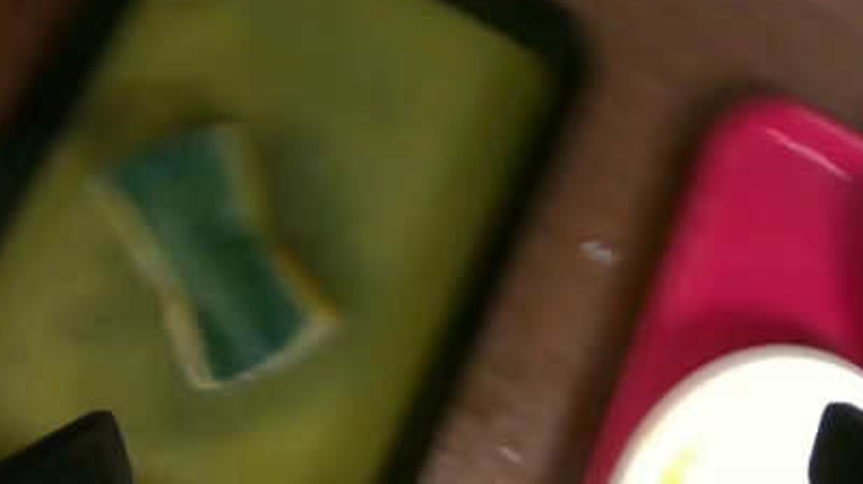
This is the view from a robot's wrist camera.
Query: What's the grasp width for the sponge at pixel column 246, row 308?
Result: 5.1 cm
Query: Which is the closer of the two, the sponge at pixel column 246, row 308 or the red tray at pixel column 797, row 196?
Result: the sponge
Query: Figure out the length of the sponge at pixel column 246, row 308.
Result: 10.1 cm
